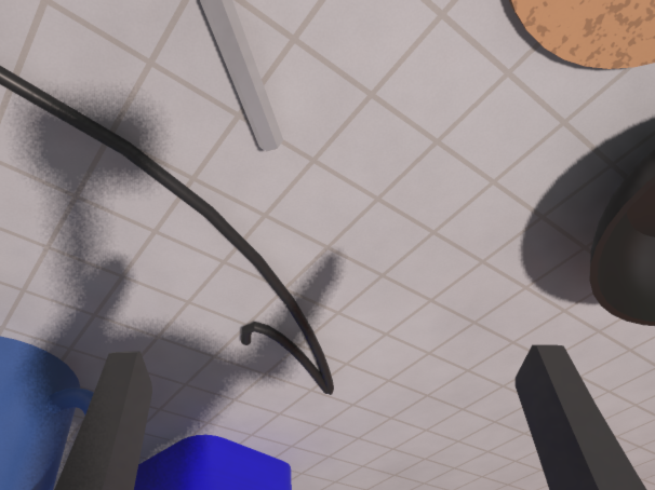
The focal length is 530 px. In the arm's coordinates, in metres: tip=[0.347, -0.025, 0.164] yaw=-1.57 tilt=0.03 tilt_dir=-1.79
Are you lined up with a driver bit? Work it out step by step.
Driver bit: at (243, 71)
Going straight down, the gripper lands at: (309, 125)
Offset right in the picture ≈ -0.023 m
Offset up in the picture ≈ 0.025 m
Picture right, in the arm's axes = (cos(yaw), sin(yaw)) = (cos(-1.57), sin(-1.57)) = (0.001, -1.000)
Picture up, in the arm's axes = (-sin(yaw), cos(yaw)) = (1.000, 0.001)
Move = offset right · picture right + offset up · picture up = -0.023 · (0.001, -1.000) + 0.025 · (1.000, 0.001) = (0.025, 0.023) m
New position = tip + move = (0.347, -0.025) + (0.025, 0.023) = (0.372, -0.002) m
Length of the move = √(0.025² + 0.023²) = 0.034 m
Lined up (within 0.02 m)? 0.034 ≥ 0.02, so no
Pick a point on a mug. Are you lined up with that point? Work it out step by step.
Mug: at (14, 425)
Going straight down, the gripper lands at: (309, 125)
Offset right in the picture ≈ -0.142 m
Offset up in the picture ≈ -0.133 m
Picture right, in the arm's axes = (cos(yaw), sin(yaw)) = (cos(-1.57), sin(-1.57)) = (0.001, -1.000)
Picture up, in the arm's axes = (-sin(yaw), cos(yaw)) = (1.000, 0.001)
Move = offset right · picture right + offset up · picture up = -0.142 · (0.001, -1.000) + (-0.133) · (1.000, 0.001) = (-0.133, 0.142) m
New position = tip + move = (0.347, -0.025) + (-0.133, 0.142) = (0.214, 0.117) m
Length of the move = √((-0.133)² + 0.142²) = 0.195 m
Lined up (within 0.02 m)? 0.195 ≥ 0.02, so no
